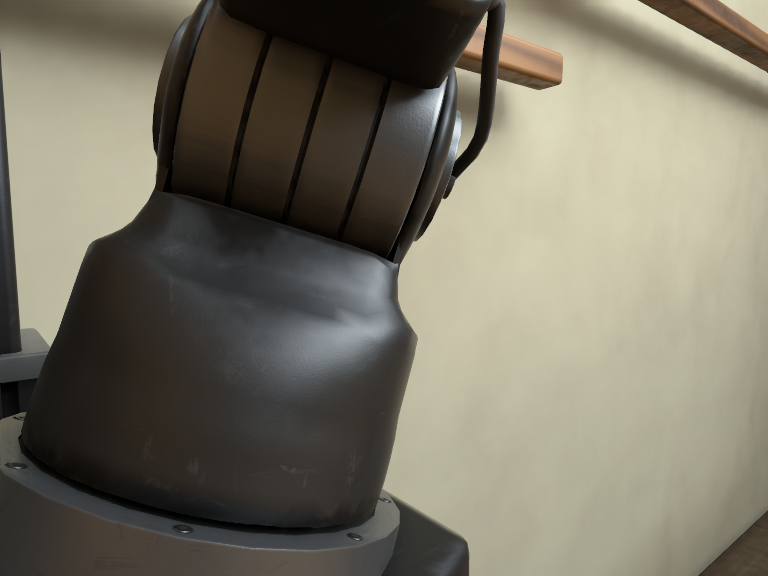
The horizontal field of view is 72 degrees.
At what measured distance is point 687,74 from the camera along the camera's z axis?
1.344 metres

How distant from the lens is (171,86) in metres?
0.182

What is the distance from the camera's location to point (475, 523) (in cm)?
95.1

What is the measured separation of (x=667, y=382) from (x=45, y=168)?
1.439 meters

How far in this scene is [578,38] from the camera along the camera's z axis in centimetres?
104.3

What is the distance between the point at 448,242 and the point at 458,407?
28.2 cm

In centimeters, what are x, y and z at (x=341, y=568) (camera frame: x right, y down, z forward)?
(-1.3, 8.6, 16.3)

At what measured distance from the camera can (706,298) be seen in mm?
1515

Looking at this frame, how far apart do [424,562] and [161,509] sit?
97 millimetres

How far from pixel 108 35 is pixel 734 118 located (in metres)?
1.669

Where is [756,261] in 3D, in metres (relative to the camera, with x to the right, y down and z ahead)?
(1.228, -0.087, 1.745)

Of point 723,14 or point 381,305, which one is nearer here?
point 381,305

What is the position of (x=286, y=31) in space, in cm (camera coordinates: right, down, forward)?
(-3.2, -8.5, 17.6)

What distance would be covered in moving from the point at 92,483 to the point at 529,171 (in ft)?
3.074

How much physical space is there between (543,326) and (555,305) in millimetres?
54

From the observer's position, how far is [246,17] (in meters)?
0.174

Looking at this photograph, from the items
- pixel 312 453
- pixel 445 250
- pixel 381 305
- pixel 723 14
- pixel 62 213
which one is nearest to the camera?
pixel 312 453

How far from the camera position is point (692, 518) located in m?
1.563

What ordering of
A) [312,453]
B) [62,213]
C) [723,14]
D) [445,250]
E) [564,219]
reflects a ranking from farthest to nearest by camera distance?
[723,14], [564,219], [445,250], [62,213], [312,453]

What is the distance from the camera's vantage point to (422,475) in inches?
33.87

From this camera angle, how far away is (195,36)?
180 millimetres

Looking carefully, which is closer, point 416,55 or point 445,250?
point 416,55

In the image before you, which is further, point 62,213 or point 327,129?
point 62,213
